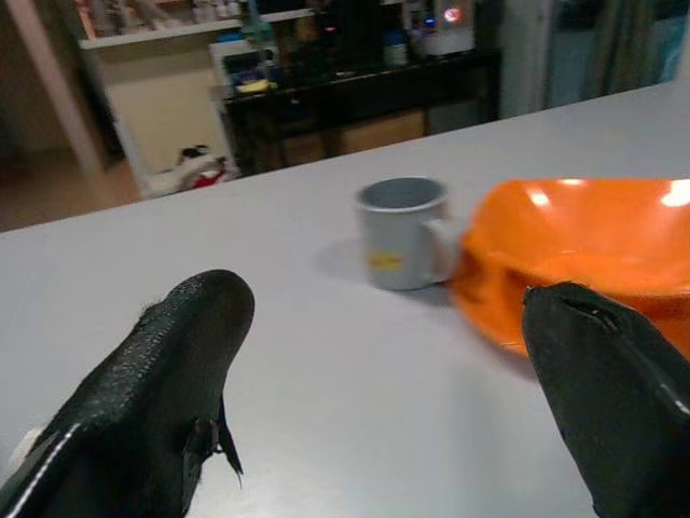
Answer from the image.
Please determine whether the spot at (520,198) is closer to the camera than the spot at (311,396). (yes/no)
no
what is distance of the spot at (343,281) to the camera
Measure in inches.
15.8 inches
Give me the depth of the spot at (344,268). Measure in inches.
16.6 inches
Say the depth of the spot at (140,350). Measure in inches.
2.6 inches
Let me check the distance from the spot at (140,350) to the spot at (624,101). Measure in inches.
42.2 inches
